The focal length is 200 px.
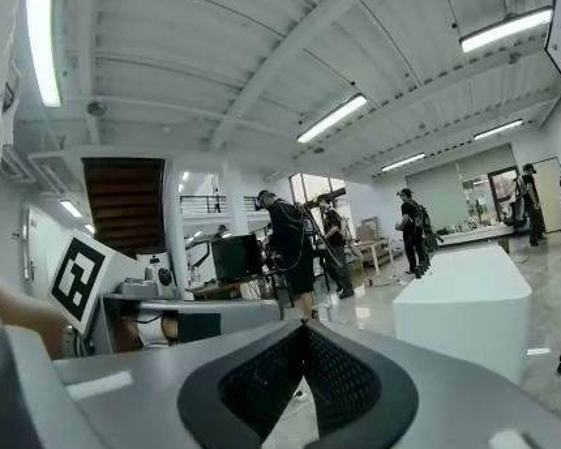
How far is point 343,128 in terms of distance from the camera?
124.32 inches

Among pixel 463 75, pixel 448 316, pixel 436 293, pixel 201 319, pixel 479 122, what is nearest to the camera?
pixel 201 319

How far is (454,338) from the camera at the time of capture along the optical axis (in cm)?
66.4

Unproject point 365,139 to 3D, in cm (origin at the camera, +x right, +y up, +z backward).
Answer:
(173.4, 180.4, -367.2)

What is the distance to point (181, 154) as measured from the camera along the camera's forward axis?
2856 millimetres

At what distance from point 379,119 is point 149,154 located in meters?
3.515

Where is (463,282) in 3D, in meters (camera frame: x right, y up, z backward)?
(1.090, -0.350, -0.855)

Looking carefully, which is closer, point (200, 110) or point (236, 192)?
point (200, 110)

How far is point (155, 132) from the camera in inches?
98.20

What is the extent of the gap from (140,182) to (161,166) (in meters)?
0.467

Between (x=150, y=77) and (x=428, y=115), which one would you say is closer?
(x=150, y=77)

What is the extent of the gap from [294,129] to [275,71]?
1467 millimetres

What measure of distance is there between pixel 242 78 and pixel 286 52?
669mm

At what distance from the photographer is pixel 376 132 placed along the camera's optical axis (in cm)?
343.9

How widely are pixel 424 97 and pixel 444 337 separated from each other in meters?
2.946

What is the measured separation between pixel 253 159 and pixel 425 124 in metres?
3.508

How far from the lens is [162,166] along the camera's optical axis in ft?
10.659

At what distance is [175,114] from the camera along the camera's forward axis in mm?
2281

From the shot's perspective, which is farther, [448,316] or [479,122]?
[479,122]

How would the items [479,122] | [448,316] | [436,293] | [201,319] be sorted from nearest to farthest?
[201,319]
[448,316]
[436,293]
[479,122]

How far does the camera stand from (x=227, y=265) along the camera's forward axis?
7.311 feet

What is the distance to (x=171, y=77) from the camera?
1.716 meters

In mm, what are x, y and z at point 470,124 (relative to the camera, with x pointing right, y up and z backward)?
(3786, 2121, -2686)
